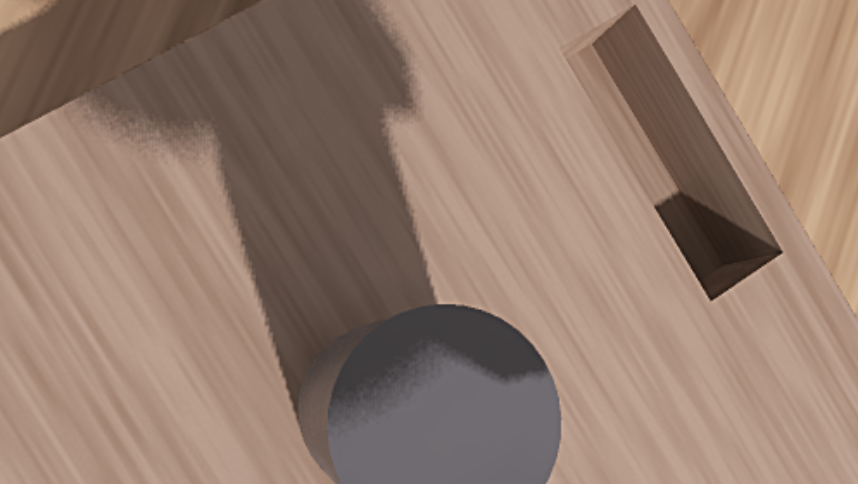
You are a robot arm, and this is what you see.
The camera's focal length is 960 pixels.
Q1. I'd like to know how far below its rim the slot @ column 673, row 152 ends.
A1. 3 cm.

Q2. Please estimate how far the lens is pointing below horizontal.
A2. 76°.

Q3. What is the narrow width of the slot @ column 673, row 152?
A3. 2 cm.

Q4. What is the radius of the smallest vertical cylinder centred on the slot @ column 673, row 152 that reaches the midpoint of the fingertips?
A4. 8 cm.

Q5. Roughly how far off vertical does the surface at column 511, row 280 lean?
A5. 90°.

